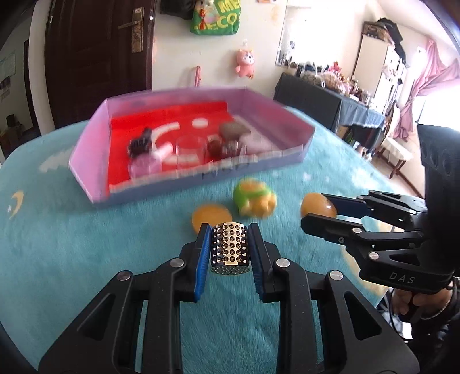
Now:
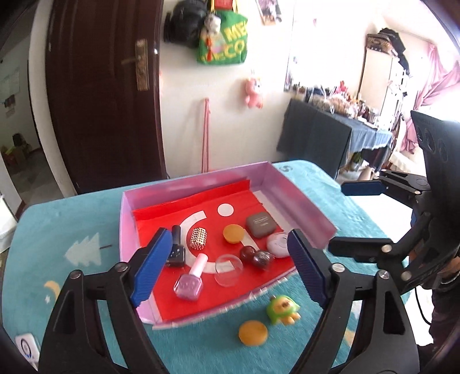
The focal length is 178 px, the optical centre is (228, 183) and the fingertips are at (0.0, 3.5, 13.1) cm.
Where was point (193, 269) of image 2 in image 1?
[154, 152]
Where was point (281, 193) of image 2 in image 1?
[261, 120]
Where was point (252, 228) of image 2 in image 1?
[223, 131]
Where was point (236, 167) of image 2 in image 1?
[214, 90]
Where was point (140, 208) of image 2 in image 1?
[116, 116]
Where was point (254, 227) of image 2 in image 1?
[225, 130]
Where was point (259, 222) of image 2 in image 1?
[231, 126]
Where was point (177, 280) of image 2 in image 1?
[134, 161]
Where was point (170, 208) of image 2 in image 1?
[144, 118]
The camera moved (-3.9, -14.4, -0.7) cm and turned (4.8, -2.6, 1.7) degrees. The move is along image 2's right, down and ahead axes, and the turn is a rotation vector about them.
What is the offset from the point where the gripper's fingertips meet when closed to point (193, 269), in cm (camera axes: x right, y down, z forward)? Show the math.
Same point in image 1: (154, 152)
Lens distortion: too large to triangulate
Estimated depth ≈ 23.4 cm
Right of the camera ≈ -5.0 cm
Down from the camera ≈ 12.5 cm
Offset = (right, down, depth) - fingertips = (-5.0, 12.5, 23.4) - (0.0, 3.5, 13.1) = (-5.0, 9.0, 10.3) cm
Between the fingers? no
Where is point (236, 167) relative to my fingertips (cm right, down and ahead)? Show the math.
Same point in image 1: (214, 90)
Lens distortion: too large to triangulate
Estimated depth ≈ 36.6 cm
Right of the camera = (x - centre x) * depth / focal length = (236 - 228) * 36.6 / 178 = 1.6 cm
Down from the camera = (y - centre y) * depth / focal length = (167 - 183) * 36.6 / 178 = -3.3 cm
Offset = (right, down, depth) - fingertips = (1.6, -3.3, 36.6) - (0.0, 3.5, 13.1) = (1.6, -6.8, 23.5) cm
Between the fingers? no
